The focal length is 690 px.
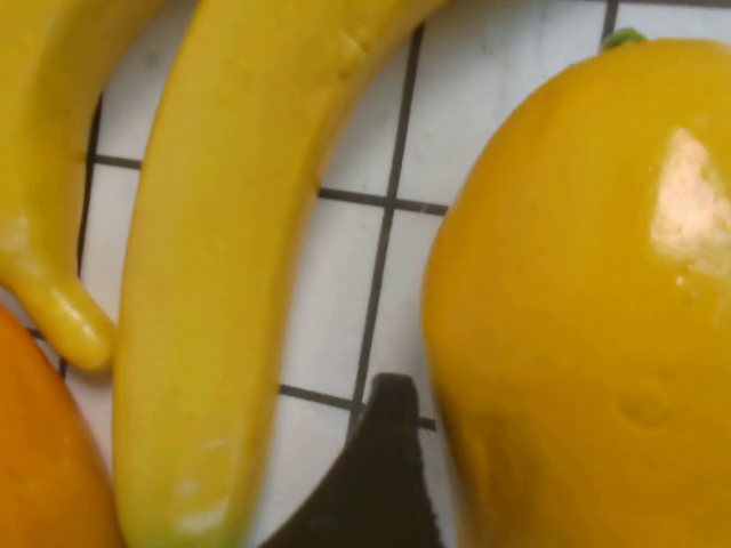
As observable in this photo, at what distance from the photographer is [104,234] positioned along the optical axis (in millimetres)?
177

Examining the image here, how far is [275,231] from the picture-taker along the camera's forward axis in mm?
138

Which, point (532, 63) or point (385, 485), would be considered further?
point (532, 63)

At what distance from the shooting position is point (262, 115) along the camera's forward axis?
132 mm

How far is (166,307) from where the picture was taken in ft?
0.455

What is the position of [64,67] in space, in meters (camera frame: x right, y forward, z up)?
(-0.065, 0.152, 0.047)

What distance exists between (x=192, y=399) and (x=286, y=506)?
4.3cm

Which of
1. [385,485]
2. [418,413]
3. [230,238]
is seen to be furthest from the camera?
[230,238]

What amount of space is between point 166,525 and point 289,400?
0.125 ft

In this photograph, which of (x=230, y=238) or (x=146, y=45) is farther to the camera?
(x=146, y=45)

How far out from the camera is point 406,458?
0.271 feet

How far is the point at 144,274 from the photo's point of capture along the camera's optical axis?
139 mm

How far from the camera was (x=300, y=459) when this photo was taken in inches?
6.49

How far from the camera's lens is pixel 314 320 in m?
0.162

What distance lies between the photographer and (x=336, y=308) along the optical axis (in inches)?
6.29

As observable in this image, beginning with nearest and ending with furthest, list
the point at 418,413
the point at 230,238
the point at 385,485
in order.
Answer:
the point at 385,485 < the point at 418,413 < the point at 230,238

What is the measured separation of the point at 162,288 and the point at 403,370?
0.182ft

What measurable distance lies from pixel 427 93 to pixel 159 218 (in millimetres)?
63

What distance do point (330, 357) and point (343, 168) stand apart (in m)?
0.044

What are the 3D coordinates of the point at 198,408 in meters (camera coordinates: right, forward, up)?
(-0.033, 0.141, -0.025)

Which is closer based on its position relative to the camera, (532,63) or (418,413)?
(418,413)

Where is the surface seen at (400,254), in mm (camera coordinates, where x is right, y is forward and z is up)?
(9, 155, 7)

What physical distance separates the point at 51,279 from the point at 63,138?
3.2 centimetres
